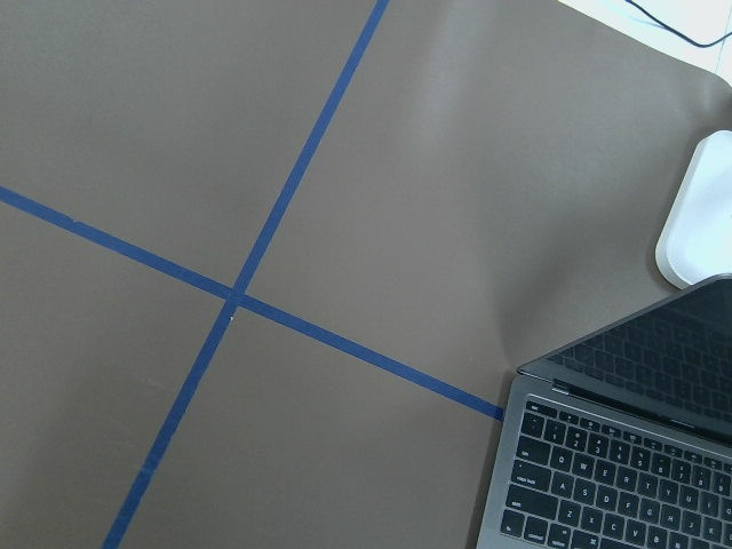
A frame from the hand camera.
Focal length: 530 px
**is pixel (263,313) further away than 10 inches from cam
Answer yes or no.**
Yes.

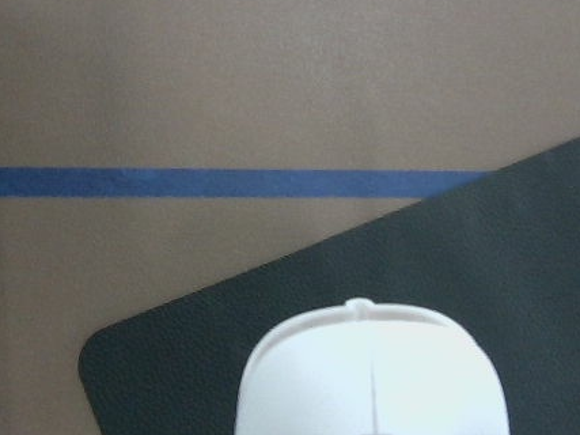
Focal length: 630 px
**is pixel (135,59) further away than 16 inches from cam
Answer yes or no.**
No.

